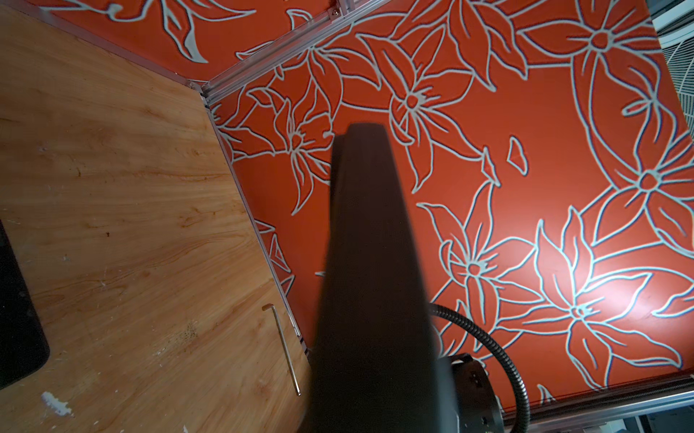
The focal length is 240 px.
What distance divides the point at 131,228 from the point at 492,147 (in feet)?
2.22

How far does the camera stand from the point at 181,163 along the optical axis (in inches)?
17.57

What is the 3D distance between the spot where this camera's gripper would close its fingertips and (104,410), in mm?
322

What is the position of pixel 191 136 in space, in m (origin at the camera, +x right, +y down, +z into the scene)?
(-0.327, -0.136, 0.492)

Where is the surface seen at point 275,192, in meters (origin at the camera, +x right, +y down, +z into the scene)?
(-0.207, -0.041, 0.655)

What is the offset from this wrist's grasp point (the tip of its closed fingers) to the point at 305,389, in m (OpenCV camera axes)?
(-0.107, 0.337, 0.460)

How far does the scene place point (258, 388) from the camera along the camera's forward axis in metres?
0.43

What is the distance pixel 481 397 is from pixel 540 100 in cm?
57.2

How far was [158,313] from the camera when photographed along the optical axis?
1.054ft

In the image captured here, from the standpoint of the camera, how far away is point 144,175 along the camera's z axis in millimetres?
371

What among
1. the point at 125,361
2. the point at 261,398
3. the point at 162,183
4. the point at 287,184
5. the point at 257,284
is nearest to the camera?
the point at 125,361

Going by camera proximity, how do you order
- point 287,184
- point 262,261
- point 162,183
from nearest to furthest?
point 162,183 → point 262,261 → point 287,184

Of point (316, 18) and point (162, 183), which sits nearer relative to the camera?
point (162, 183)

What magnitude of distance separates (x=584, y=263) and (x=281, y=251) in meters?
0.73

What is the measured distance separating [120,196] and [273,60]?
44.7cm

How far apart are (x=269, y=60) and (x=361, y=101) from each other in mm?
250

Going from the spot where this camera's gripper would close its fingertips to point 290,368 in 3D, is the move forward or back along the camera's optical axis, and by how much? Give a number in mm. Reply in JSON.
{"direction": "back", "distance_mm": 20}

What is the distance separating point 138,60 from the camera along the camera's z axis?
0.45m

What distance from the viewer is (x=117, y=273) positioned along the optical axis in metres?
0.29

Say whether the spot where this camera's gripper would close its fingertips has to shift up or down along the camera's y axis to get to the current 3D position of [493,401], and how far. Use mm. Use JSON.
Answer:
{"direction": "down", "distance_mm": 108}

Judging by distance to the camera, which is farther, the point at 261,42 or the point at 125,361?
the point at 261,42

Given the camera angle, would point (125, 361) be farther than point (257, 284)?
No

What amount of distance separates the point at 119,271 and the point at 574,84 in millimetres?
851

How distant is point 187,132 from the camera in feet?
1.59

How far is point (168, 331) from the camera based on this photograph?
1.066ft

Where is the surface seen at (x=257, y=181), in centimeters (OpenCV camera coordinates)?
(-25.7, -6.8, 65.9)

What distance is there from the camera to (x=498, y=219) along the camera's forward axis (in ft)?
1.87
